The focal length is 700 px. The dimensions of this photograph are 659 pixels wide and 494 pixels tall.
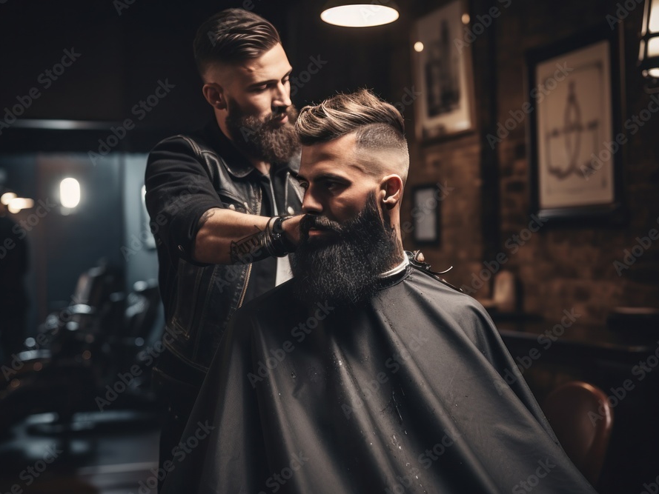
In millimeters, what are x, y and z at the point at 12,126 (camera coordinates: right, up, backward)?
(-2310, 880, -5055)

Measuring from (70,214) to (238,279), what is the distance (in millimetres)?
6516

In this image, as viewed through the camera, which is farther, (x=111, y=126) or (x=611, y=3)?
(x=111, y=126)

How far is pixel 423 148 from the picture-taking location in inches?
215

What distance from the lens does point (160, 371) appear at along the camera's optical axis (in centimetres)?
183

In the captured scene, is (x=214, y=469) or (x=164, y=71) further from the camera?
(x=164, y=71)

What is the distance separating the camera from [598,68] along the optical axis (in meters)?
3.70

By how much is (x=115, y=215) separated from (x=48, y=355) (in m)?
2.68

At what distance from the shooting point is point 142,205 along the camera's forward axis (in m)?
6.43

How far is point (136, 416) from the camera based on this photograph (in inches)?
228

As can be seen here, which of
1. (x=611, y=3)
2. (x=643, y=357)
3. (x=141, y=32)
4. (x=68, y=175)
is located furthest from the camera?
(x=68, y=175)

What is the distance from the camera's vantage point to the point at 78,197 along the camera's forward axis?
275 inches

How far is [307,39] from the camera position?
16.0ft

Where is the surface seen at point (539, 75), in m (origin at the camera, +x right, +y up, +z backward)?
(1.26, 1.03, -4.19)

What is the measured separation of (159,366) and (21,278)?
15.8ft

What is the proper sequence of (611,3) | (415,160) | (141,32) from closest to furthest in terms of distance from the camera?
1. (611,3)
2. (141,32)
3. (415,160)

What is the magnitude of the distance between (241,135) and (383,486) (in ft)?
2.89

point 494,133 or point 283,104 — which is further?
point 494,133

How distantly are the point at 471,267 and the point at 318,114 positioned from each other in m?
3.56

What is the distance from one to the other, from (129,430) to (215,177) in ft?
13.9

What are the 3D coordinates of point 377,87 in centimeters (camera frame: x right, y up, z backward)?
(39, 130, -568)

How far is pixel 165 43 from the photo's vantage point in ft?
15.0

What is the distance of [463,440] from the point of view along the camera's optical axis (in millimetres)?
1417
